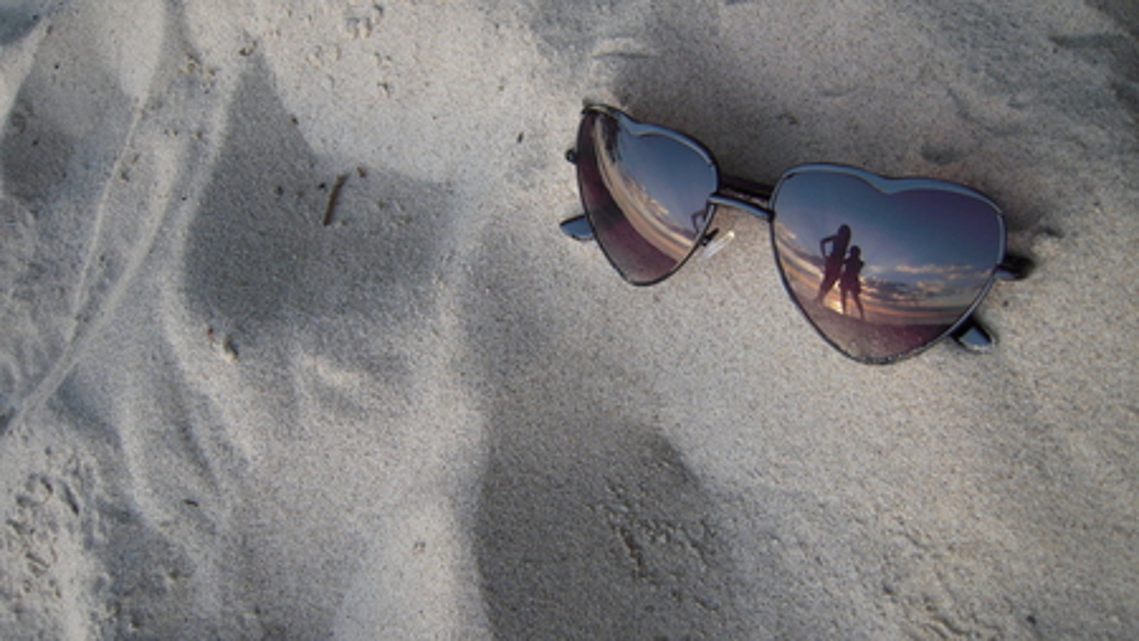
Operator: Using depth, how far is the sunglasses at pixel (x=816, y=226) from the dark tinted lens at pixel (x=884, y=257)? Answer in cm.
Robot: 2.0 centimetres
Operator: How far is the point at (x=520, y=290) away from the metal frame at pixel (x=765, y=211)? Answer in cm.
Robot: 8.3 centimetres
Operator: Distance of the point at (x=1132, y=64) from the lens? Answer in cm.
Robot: 20.4 centimetres
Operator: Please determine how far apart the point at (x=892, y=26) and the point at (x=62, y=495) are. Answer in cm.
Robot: 32.2 centimetres
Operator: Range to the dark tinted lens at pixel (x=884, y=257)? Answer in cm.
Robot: 20.5 centimetres
